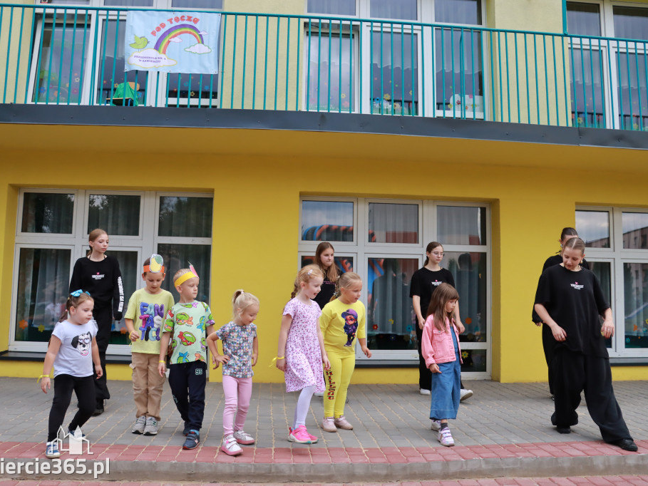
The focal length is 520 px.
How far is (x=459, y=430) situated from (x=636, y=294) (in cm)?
509

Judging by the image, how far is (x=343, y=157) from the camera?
286 inches

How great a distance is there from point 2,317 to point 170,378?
166 inches

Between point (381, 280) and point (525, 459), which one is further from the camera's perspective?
point (381, 280)

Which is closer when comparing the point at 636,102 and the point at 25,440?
the point at 25,440

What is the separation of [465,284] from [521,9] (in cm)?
434

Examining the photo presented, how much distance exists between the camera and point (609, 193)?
25.6 ft

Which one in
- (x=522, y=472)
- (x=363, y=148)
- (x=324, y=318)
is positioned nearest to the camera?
(x=522, y=472)

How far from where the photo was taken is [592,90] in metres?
8.19

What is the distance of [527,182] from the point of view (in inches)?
301

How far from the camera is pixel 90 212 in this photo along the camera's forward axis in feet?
24.4

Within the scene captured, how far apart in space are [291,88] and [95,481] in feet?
18.4

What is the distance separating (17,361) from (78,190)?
2466 mm

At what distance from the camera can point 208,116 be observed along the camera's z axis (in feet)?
19.9

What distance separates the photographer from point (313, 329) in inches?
171

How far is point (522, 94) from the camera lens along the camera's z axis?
7899 millimetres

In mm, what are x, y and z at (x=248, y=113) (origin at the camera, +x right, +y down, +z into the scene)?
(-894, -1530, 6136)

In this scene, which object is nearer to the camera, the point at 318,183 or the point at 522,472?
the point at 522,472

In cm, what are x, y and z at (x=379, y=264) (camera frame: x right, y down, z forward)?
(82, 31, 766)

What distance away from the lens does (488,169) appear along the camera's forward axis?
7560 mm

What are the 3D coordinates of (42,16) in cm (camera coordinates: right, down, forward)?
(-419, -338, 769)

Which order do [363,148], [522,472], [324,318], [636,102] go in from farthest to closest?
[636,102] > [363,148] > [324,318] > [522,472]

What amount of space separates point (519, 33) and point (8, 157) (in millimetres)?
7553
